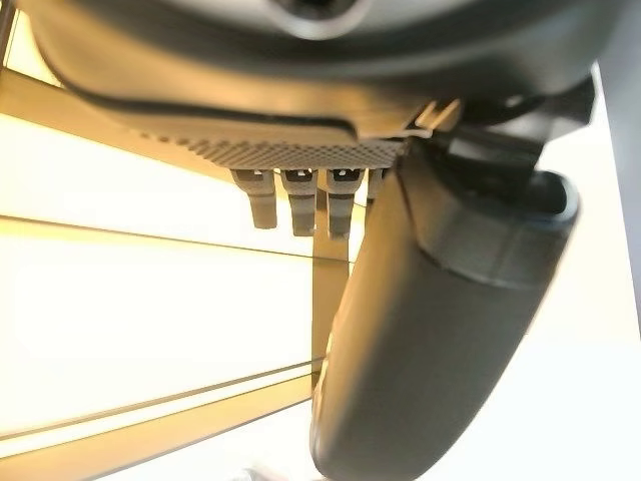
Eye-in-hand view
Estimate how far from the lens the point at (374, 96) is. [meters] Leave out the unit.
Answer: 0.052
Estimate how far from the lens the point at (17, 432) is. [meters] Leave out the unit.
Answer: 0.180
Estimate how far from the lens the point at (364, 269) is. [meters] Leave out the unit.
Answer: 0.065
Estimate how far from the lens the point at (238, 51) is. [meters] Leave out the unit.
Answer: 0.044
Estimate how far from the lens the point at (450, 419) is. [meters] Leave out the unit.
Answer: 0.068
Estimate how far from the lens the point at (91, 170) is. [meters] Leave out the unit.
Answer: 0.234
